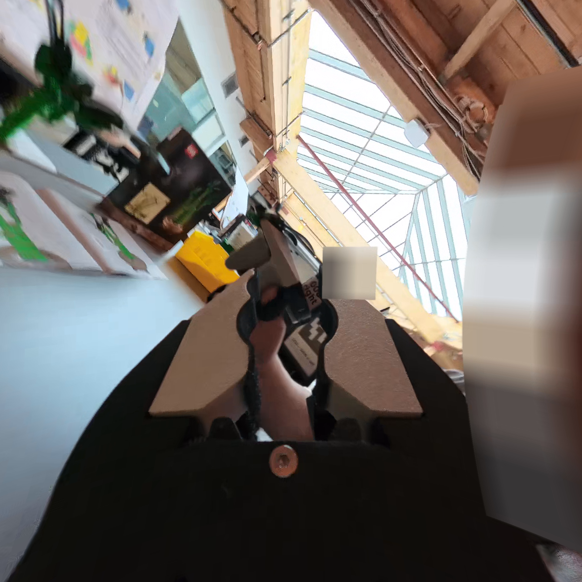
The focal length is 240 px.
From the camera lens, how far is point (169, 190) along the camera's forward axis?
598mm

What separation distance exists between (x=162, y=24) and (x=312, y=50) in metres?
5.721

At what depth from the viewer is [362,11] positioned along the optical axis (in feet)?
7.281

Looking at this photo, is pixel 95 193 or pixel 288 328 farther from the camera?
pixel 95 193

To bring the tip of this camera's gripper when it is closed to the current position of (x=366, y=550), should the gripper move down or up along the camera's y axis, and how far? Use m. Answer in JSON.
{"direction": "down", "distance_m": 0.056}

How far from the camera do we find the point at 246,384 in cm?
7.1

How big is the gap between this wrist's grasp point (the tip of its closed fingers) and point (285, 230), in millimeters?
64

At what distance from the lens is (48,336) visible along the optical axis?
0.231m

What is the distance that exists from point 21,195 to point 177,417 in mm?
475

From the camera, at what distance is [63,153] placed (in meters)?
0.610

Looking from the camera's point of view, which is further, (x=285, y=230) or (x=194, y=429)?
(x=285, y=230)

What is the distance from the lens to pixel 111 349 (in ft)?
0.921

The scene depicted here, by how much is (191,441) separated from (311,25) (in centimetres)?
592.7

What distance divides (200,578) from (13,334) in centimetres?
28.0

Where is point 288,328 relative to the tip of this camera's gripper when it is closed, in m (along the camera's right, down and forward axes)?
(-0.002, 0.062, 0.160)

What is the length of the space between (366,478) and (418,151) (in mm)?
6210

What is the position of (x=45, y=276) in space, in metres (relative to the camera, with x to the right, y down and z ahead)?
(-0.281, -0.016, 0.279)

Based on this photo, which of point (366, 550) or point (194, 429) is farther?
point (194, 429)

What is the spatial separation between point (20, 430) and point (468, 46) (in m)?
3.284

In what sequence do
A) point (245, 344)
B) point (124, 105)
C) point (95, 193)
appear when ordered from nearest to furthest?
point (245, 344) → point (124, 105) → point (95, 193)

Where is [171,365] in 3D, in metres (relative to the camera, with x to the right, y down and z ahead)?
(-0.037, 0.023, 0.076)

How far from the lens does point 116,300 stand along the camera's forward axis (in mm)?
352

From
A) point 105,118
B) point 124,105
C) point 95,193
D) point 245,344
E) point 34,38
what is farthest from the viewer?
point 95,193

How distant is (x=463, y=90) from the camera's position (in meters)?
2.345

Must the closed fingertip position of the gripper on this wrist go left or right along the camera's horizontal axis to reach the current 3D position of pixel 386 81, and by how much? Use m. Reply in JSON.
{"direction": "right", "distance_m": 0.929}

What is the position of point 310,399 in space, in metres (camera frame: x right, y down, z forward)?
(0.027, 0.153, 0.345)

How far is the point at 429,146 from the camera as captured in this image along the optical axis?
251.1cm
